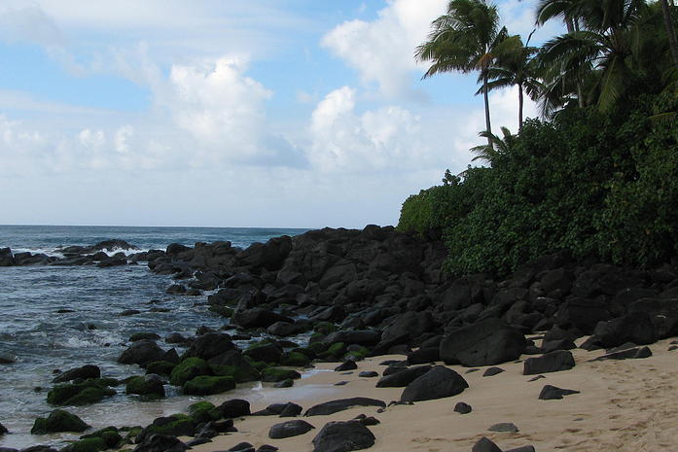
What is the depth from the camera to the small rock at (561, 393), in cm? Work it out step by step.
Edges: (539, 392), (579, 392)
Physical size across the view ~ 38.6 cm
Size in pixels = 579 - 539 = 40 px
Focal length ~ 670 px
Distance = focal length * physical size / size in pixels = 670 * 38.6 / 40 = 646.5 cm
